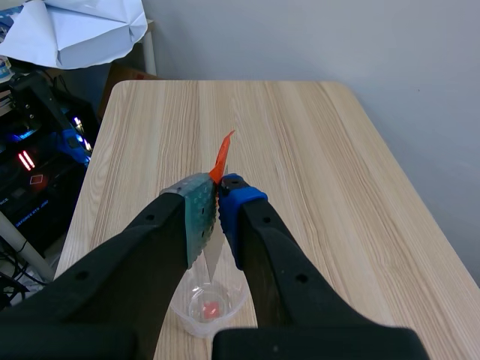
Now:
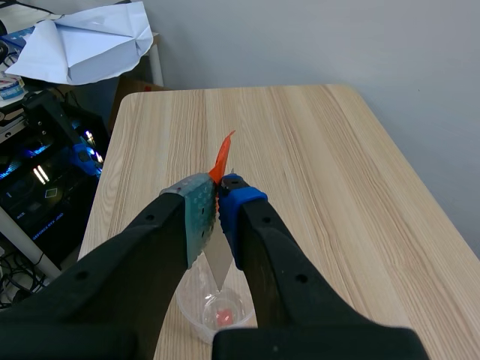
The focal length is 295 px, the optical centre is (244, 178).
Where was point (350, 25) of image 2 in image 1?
[347, 23]
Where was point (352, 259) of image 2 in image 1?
[340, 256]
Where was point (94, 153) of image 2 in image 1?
[82, 140]
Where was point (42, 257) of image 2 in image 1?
[25, 245]
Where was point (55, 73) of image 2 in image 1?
[44, 55]
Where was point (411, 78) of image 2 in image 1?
[404, 79]
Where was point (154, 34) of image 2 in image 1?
[149, 21]
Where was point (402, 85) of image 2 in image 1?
[395, 86]
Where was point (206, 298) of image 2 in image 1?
[193, 291]
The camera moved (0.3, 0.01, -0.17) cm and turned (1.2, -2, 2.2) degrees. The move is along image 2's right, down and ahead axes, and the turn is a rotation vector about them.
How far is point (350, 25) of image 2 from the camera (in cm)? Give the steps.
Same point in image 1: (347, 23)
Lens distortion: small
Corrected for the turn = (347, 23) rotated by (-1.2, 2, -2.2) degrees = (352, 25)
Disparity in x = 352 - 350 = 2 px, too small to triangulate
Depth ≈ 68.8 cm
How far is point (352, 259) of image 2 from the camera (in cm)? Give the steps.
Same point in image 1: (340, 256)
Lens distortion: small
Corrected for the turn = (340, 256) rotated by (-1.2, 2, -2.2) degrees = (355, 260)
Disparity in x = 355 - 352 = 3 px, too small to triangulate
Depth ≈ 43.8 cm
